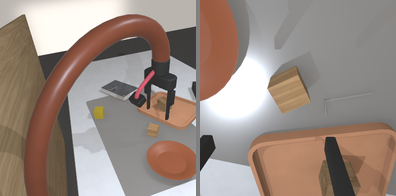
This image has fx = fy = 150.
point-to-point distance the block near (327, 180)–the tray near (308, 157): 1.8 inches.
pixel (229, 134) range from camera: 9.5 inches.
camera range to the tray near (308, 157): 10.6 inches.
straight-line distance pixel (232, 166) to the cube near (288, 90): 7.8 inches.
